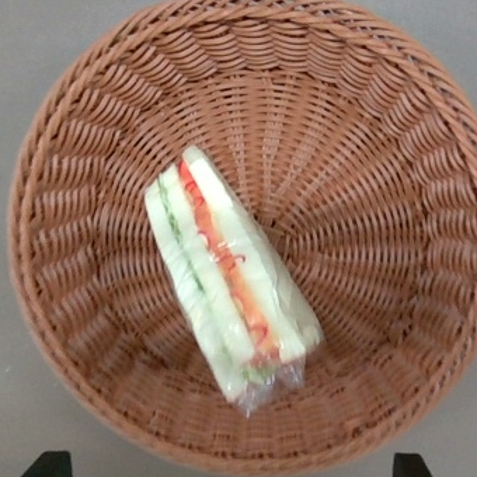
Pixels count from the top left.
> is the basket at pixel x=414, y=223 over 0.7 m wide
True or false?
False.
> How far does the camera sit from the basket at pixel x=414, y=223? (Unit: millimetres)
355
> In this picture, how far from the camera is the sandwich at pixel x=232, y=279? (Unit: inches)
10.9
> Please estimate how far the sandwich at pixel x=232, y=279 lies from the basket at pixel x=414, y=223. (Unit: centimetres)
14.1
